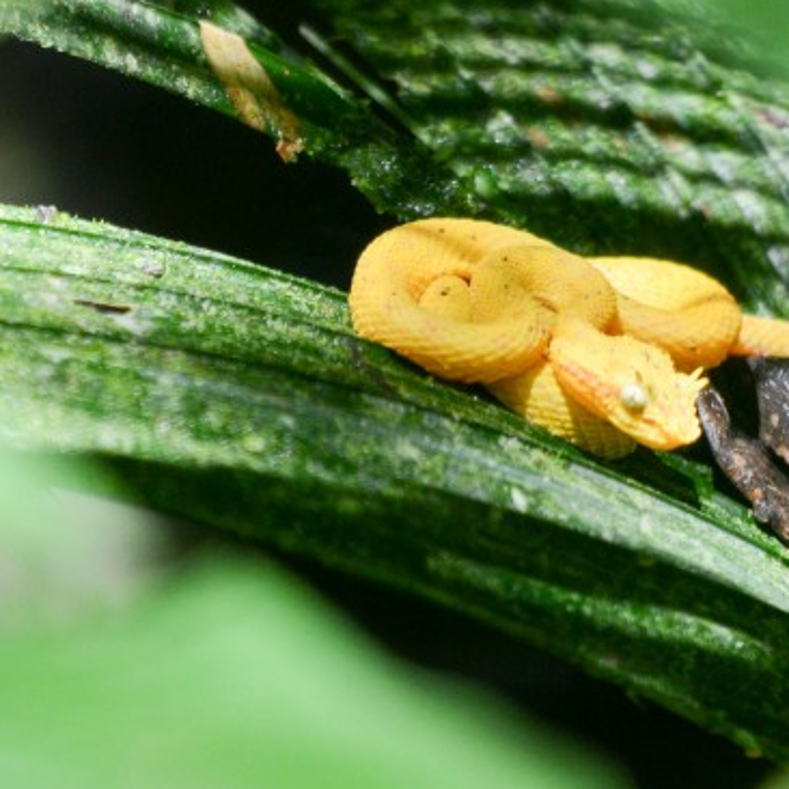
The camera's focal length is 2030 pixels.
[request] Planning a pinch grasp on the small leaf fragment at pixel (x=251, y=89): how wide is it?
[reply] The width across the small leaf fragment at pixel (x=251, y=89) works out to 0.9 centimetres.
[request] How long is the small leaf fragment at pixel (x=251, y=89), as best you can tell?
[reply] Physically, the small leaf fragment at pixel (x=251, y=89) is about 3.3 centimetres in length.
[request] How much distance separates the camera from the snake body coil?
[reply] The snake body coil appears at a camera distance of 41.0 centimetres.
